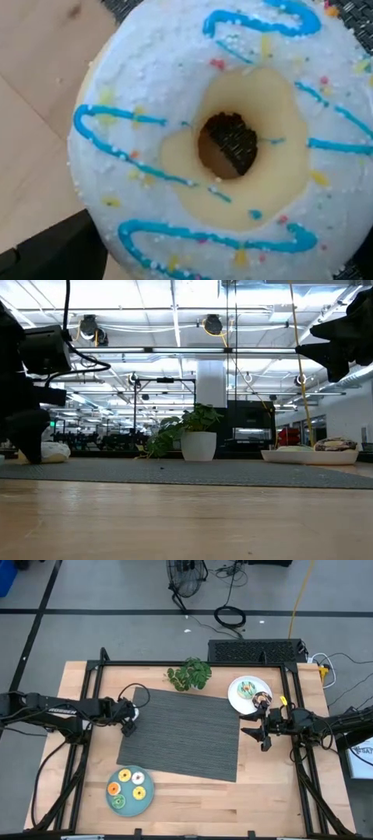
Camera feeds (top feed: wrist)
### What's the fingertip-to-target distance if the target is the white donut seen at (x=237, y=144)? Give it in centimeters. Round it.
2 centimeters.

